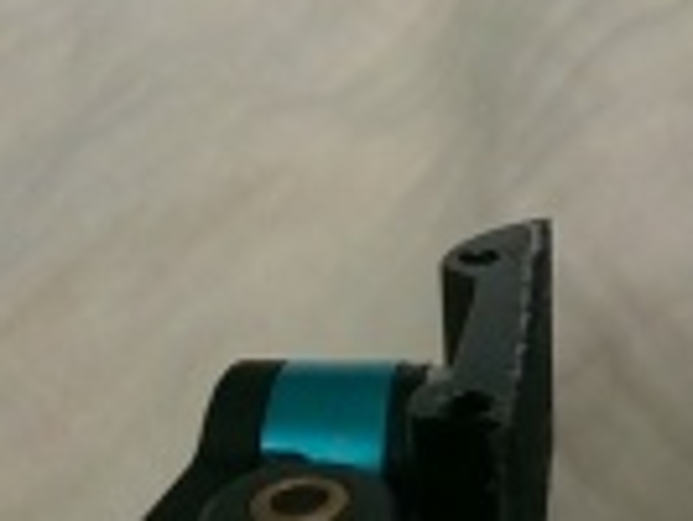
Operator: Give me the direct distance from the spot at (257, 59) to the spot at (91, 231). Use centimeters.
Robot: About 3.6 centimeters.
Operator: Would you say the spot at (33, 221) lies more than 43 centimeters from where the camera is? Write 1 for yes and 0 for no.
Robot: 0
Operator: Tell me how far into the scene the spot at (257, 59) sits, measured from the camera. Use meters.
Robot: 0.182 meters, roughly.
